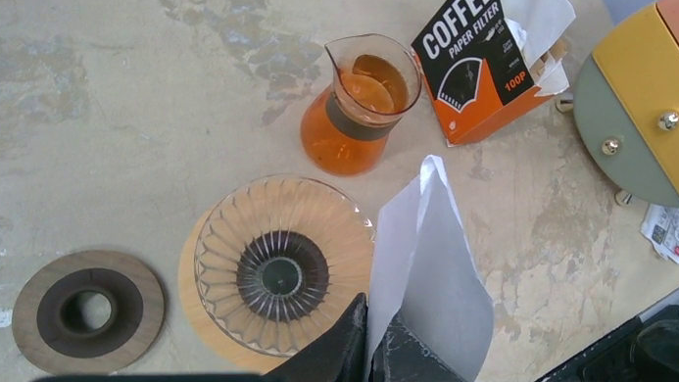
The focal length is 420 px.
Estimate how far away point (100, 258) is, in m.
0.339
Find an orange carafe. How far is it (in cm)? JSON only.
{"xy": [357, 110], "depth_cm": 33.1}
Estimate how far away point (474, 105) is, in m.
0.447
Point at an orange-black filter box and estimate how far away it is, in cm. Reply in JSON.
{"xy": [486, 87], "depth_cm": 42.8}
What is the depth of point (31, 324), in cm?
31.3
